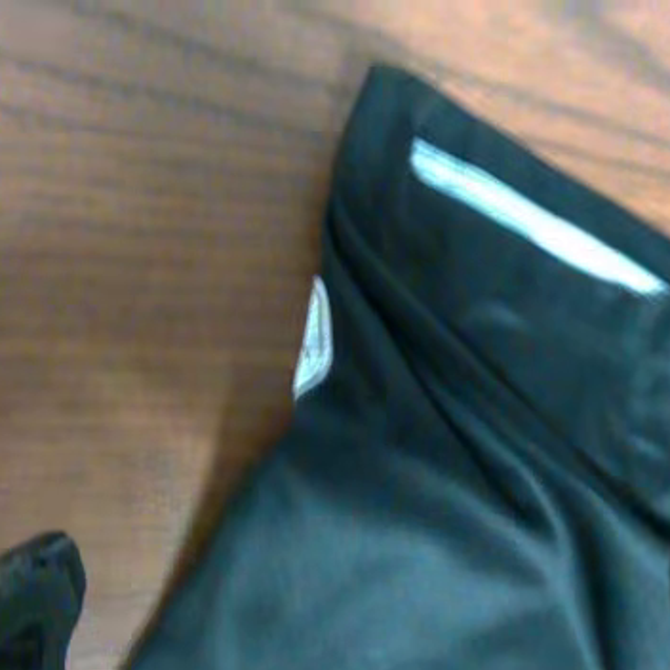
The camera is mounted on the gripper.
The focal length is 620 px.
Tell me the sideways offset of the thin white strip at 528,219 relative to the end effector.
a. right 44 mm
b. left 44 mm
a
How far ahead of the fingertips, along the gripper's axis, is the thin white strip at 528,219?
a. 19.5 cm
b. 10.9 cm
b
